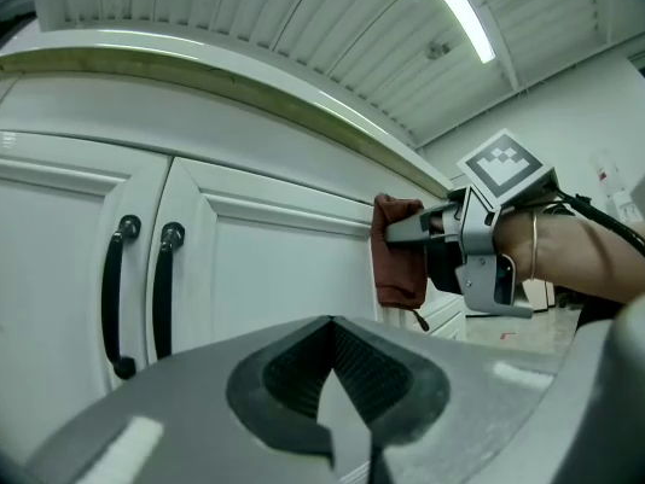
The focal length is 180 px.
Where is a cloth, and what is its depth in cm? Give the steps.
Location: (400, 268)
Edge pixels: (373, 264), (425, 261)
Span in the image = √((425 - 373)² + (264 - 261)²) = 52 px
True span ≈ 6.4 cm
Distance from the camera = focal length · true span / span in the image = 180 · 6.4 / 52 = 22.2 cm
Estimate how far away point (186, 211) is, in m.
0.131
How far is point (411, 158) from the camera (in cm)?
33.9
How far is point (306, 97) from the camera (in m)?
0.203
